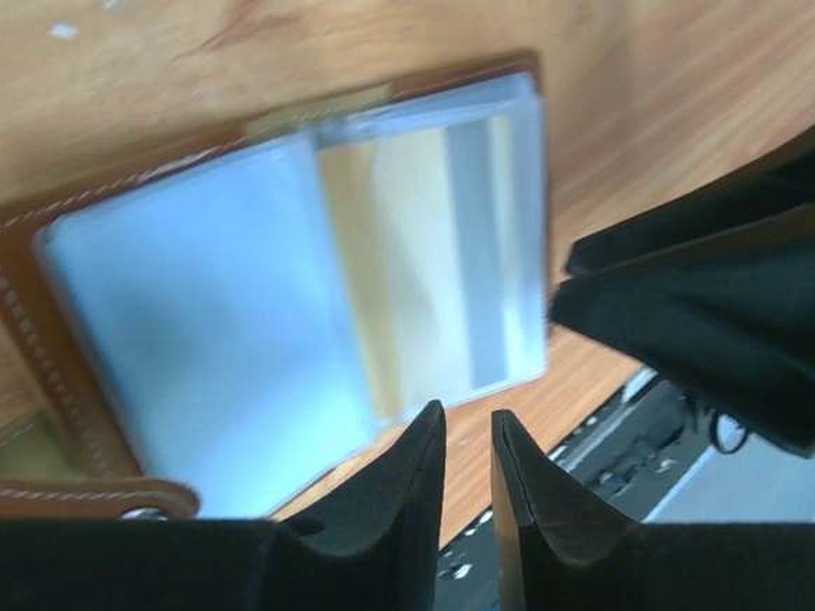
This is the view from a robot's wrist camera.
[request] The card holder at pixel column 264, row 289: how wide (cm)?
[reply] 9.7 cm
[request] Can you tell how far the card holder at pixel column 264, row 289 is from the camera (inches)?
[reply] 5.6 in
